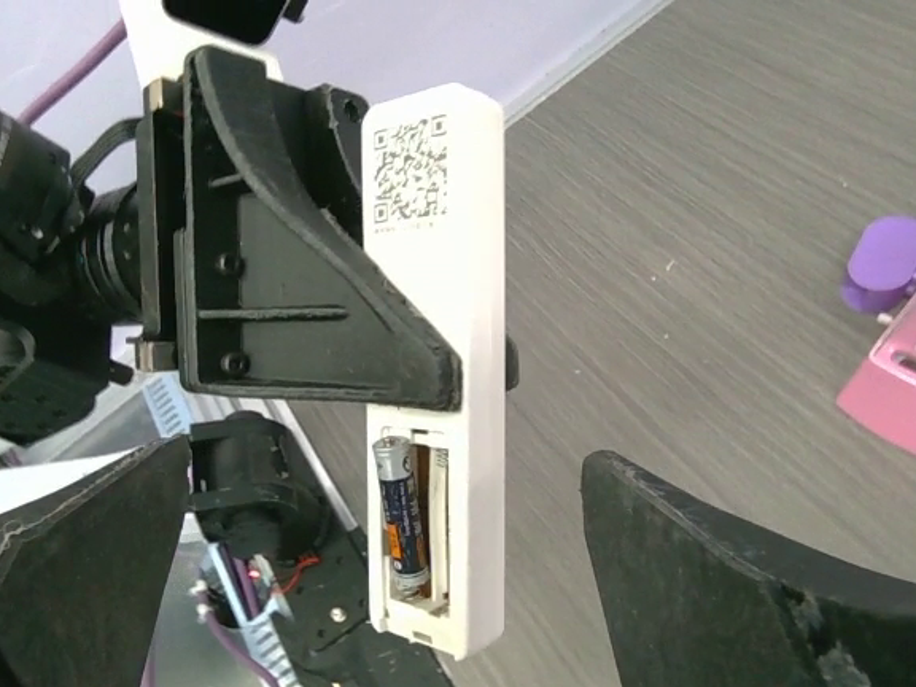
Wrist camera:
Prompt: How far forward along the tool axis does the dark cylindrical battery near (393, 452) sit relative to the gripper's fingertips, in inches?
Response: Approx. 0.9 inches.

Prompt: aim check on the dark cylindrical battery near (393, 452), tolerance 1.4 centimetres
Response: No.

